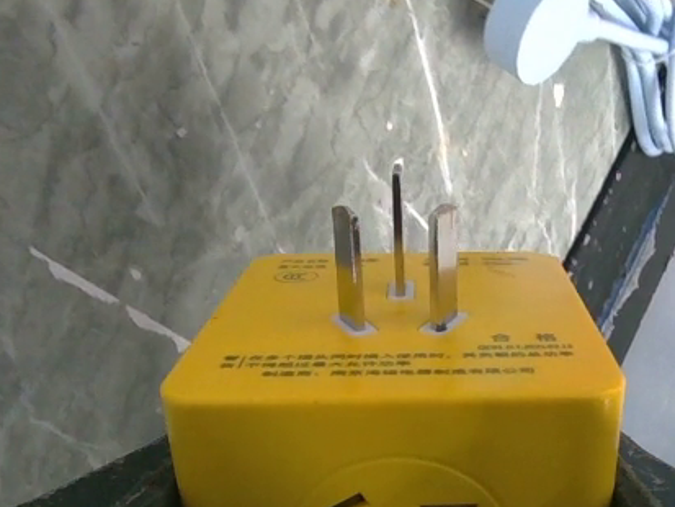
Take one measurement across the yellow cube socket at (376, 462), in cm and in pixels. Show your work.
Physical size ≈ 5.6 cm
Edge pixels: (174, 462), (615, 462)
Apparent size = 615 - 174 = 441 px
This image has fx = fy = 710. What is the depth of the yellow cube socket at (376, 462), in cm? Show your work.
Distance = focal length · physical size / apparent size = 710 · 5.6 / 441 = 9.0 cm
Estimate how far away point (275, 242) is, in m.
0.206
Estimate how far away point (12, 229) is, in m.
0.148
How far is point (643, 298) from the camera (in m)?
0.450
